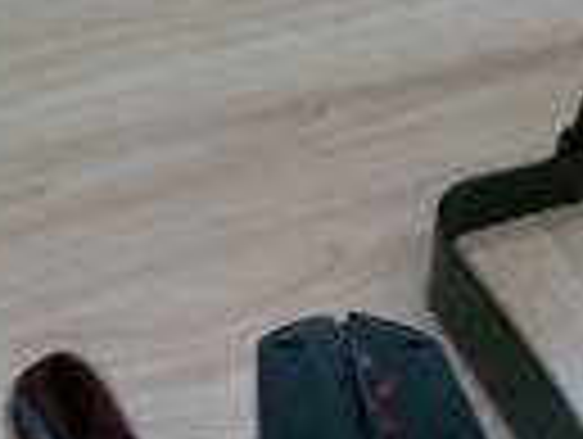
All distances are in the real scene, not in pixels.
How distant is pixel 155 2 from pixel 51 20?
40mm

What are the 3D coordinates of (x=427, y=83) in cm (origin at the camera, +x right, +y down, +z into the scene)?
(4.6, -4.6, 35.2)

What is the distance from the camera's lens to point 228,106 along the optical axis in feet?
1.120

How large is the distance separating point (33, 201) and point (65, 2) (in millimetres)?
111

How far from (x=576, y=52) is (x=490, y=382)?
16.4 centimetres

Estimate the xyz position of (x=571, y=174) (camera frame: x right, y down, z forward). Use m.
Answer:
(0.079, -0.012, 0.287)

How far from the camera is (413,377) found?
9.7cm

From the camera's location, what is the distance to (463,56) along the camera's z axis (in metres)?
0.365

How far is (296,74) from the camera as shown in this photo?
0.355 m

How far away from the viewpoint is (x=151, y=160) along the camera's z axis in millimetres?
320

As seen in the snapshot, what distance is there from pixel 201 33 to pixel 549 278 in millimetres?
166

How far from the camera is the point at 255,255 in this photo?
0.290 m

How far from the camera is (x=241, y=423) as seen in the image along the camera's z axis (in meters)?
0.247

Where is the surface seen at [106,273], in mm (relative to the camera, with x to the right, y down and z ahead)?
(-54, 16, 284)

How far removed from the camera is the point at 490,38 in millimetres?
374

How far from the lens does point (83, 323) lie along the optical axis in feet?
0.886
